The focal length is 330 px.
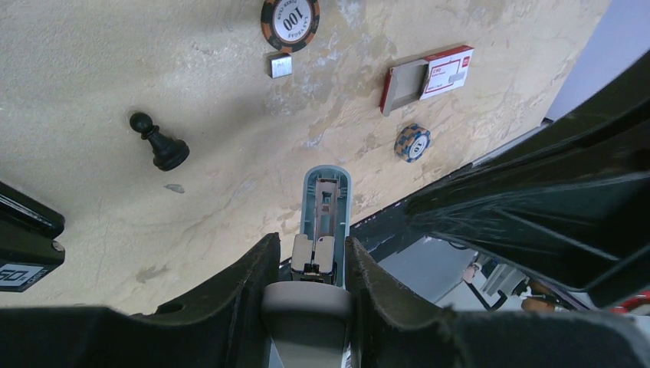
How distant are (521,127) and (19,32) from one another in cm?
65.4

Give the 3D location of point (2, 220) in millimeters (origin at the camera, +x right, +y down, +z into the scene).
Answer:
(-151, 15, 150)

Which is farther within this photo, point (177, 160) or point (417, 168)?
point (417, 168)

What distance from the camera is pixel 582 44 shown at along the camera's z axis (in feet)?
1.762

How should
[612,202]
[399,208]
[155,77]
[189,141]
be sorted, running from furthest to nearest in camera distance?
[399,208] → [189,141] → [155,77] → [612,202]

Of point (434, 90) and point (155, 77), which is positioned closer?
point (155, 77)

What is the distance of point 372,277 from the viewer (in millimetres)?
91

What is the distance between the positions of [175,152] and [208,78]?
4.7cm

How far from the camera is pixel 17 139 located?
150 millimetres

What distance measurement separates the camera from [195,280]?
11.09 inches

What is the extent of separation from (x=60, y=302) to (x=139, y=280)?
0.046 metres

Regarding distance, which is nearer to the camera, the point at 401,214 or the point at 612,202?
the point at 612,202

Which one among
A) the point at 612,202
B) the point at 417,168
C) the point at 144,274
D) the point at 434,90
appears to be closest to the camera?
the point at 612,202

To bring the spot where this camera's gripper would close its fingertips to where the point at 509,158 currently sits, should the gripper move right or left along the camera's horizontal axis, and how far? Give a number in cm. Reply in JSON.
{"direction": "right", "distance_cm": 7.9}

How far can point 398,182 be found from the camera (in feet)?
1.343

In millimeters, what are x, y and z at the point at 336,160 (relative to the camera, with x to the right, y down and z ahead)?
(5, -24, 306)

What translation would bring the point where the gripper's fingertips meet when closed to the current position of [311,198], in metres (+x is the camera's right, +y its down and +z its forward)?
(-0.003, -0.018, 0.048)

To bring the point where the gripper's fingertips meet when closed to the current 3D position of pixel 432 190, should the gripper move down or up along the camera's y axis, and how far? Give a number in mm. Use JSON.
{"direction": "up", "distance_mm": 23}

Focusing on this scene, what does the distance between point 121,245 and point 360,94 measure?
0.209 meters

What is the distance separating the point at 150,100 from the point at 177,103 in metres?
0.014

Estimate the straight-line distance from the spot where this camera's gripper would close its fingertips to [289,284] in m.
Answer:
0.060

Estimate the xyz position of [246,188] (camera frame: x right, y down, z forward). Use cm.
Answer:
(-6.5, 0.2, 25.7)

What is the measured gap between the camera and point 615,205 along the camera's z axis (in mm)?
122

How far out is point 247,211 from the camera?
0.897 feet

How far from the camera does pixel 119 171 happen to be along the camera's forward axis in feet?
0.615

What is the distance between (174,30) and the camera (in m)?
0.164

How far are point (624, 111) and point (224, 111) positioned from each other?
0.194 metres
